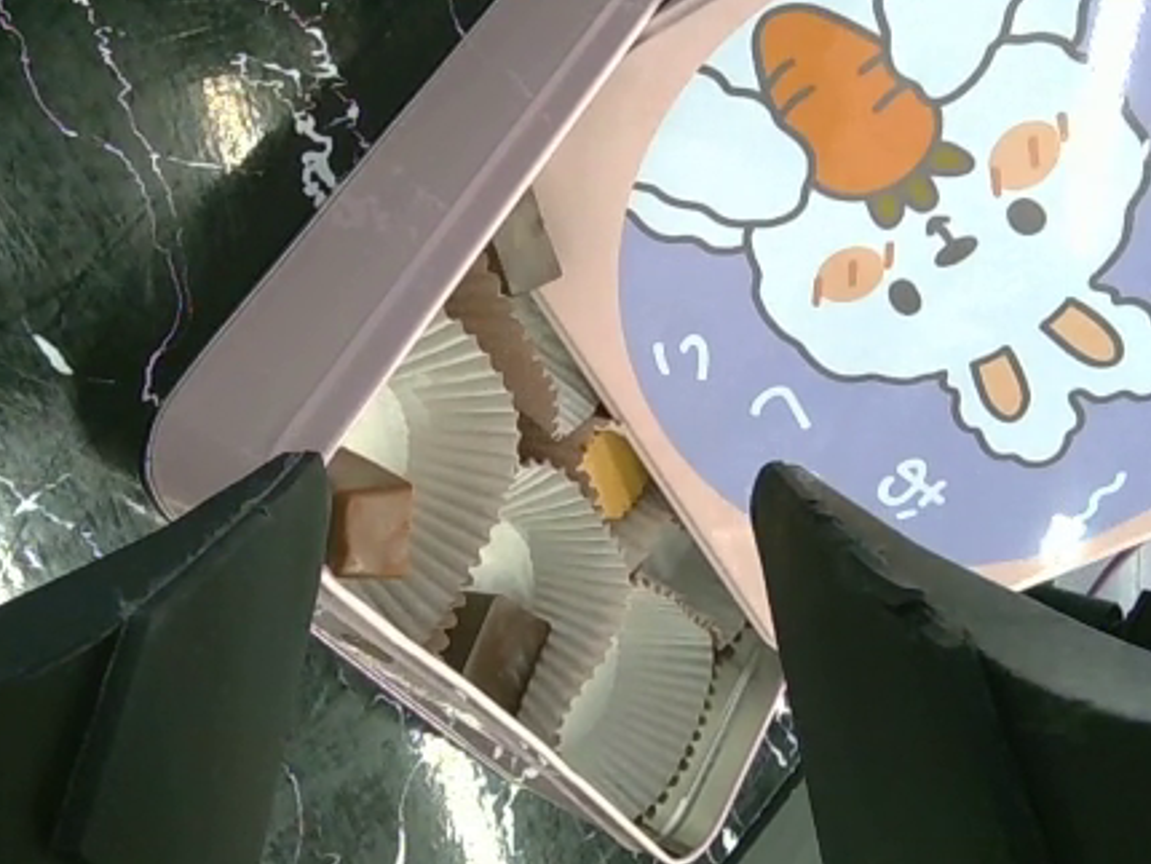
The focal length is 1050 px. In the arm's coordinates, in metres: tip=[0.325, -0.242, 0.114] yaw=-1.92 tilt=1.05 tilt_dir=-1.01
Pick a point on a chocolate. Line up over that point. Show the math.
Chocolate: pixel (370, 498)
Where the gripper would land: (184, 407)
Error right in the image ≈ 0.005 m
Error up in the image ≈ -0.011 m
Image right, in the arm's axes = (cos(yaw), sin(yaw)) = (cos(-1.92), sin(-1.92)) = (-0.342, -0.940)
Image up, in the arm's axes = (-sin(yaw), cos(yaw)) = (0.940, -0.342)
Move = error right × image right + error up × image up = 0.005 × (-0.342, -0.940) + (-0.011) × (0.940, -0.342) = (-0.012, -0.001) m
Target = tip + move = (0.325, -0.242) + (-0.012, -0.001) = (0.313, -0.243) m
Length of the move = √((-0.012)² + (-0.001)²) = 0.012 m
Lined up before the move (within 0.02 m)? 0.012 < 0.02, so yes
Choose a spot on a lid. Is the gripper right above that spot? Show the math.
Lid: pixel (999, 169)
Where the gripper would land: (184, 407)
Error right in the image ≈ 0.132 m
Error up in the image ≈ 0.052 m
Image right, in the arm's axes = (cos(yaw), sin(yaw)) = (cos(-1.92), sin(-1.92)) = (-0.342, -0.940)
Image up, in the arm's axes = (-sin(yaw), cos(yaw)) = (0.940, -0.342)
Move = error right × image right + error up × image up = 0.132 × (-0.342, -0.940) + 0.052 × (0.940, -0.342) = (0.004, -0.142) m
Target = tip + move = (0.325, -0.242) + (0.004, -0.142) = (0.329, -0.384) m
Length of the move = √(0.004² + (-0.142)²) = 0.142 m
Lined up (within 0.02 m)? 0.142 ≥ 0.02, so no
